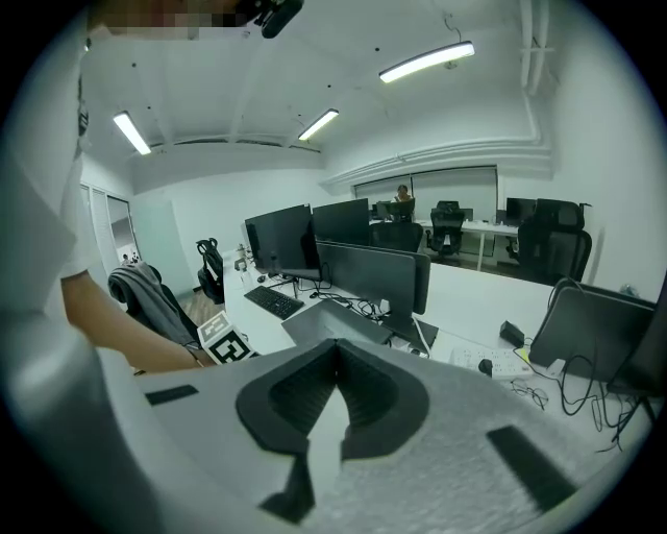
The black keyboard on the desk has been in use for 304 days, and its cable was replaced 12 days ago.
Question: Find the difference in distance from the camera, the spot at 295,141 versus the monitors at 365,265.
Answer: In this image, the spot at 295,141 is behind the monitors at 365,265 by roughly 3.36m.

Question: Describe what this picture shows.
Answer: A fisheye view over a dark gripper shows a white-walled office with monitors, cables and a keyboard on white desks, black office chairs, and a person's arm at the left.

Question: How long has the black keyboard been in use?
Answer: 304 days

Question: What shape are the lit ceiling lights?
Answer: They are long, narrow rectangular bars.

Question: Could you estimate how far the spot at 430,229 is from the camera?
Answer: In this image, the depth of the spot at 430,229 is roughly 2.63m.

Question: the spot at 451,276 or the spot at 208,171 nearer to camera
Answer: Checking the spot at 451,276 against the spot at 208,171, the one with less depth is the spot at 451,276.

